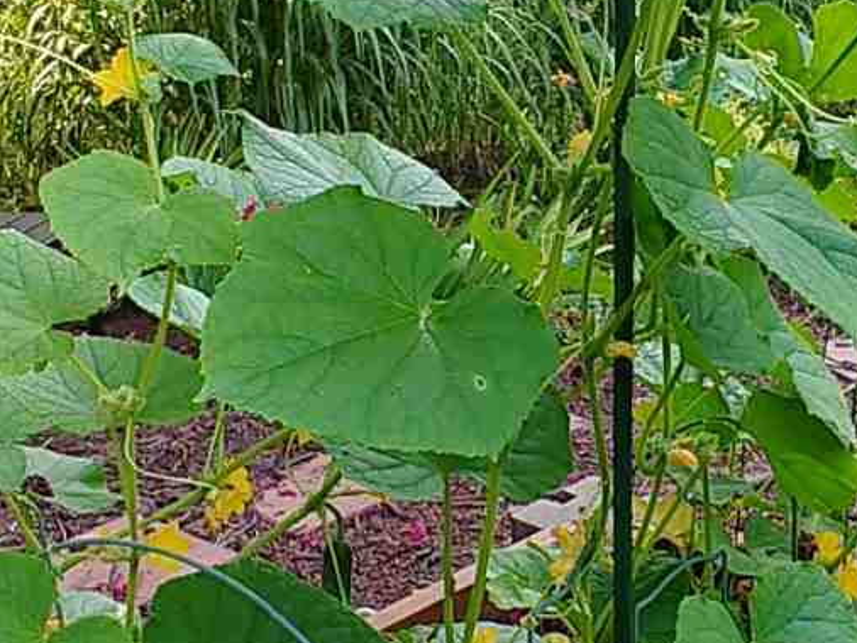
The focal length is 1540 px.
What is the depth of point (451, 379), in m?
0.798
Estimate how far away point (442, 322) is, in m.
0.833
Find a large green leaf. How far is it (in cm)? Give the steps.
Position in the image: (373, 334)
Edges: (221, 288), (546, 381)
Size in pixels = √((546 - 221)² + (381 - 288)²) = 338 px
Actual size ≈ 17.9 cm
Distance = focal length · actual size / size in pixels = 1540 · 17.9 / 338 = 81.6 cm
